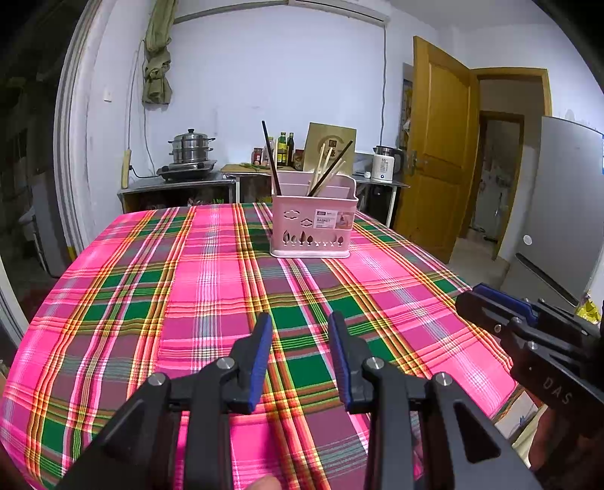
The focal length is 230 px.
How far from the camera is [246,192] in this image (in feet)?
5.02

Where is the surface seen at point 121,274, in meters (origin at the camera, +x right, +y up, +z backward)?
(-0.297, -0.027, -0.307)

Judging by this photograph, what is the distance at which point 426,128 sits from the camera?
129.4 cm

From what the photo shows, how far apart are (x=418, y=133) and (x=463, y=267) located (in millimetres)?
1473

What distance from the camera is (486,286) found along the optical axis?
0.439ft

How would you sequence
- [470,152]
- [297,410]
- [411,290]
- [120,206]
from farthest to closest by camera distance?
[470,152], [120,206], [411,290], [297,410]

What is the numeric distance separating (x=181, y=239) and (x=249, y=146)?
1.33 m

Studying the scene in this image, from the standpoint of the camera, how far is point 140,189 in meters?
1.06

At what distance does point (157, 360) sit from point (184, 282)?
0.14 m

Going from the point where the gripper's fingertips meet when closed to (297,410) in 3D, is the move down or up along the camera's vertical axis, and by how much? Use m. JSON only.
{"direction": "down", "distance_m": 0.094}

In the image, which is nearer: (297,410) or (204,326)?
(297,410)

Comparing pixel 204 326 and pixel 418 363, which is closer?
pixel 418 363

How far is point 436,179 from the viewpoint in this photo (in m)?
1.51

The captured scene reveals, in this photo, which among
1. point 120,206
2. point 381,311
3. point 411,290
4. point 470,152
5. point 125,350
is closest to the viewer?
point 125,350

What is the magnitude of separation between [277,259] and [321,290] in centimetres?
10.7

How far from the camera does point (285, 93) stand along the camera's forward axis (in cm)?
137.8

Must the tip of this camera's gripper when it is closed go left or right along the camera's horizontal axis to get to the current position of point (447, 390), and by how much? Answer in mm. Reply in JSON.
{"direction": "right", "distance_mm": 51}

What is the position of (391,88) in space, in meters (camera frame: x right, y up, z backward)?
(0.773, 1.422, -1.438)

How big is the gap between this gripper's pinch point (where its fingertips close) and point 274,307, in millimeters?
162

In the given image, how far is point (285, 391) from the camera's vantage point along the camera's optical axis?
0.18 m

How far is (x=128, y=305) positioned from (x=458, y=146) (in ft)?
7.16

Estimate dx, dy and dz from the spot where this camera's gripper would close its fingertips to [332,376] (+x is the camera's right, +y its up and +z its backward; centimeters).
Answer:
(3.2, -7.8, -7.1)

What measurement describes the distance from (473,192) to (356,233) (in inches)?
126.11

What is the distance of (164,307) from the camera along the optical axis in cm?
26.0

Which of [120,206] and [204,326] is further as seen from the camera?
[120,206]

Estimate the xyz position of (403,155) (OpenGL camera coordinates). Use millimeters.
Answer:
(685, 675, -1298)

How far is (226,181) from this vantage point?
115.8 centimetres
